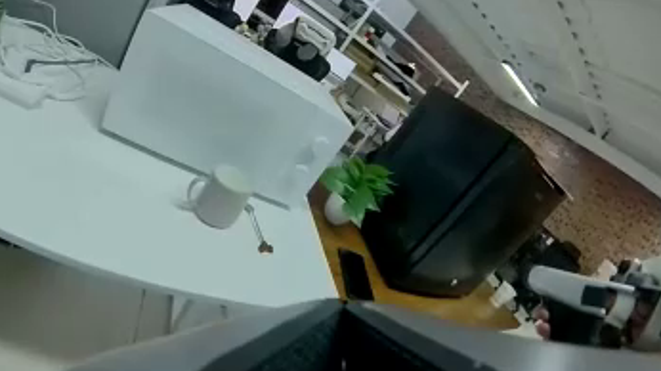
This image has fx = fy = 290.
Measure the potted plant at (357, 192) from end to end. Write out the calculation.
True size: about 18.0 cm
Endpoints: (354, 157), (361, 220)
Size in pixels = sqrt((361 - 354)^2 + (220 - 157)^2) = 63 px
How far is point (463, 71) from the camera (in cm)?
504.5
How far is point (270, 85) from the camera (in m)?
0.511
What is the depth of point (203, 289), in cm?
37.2
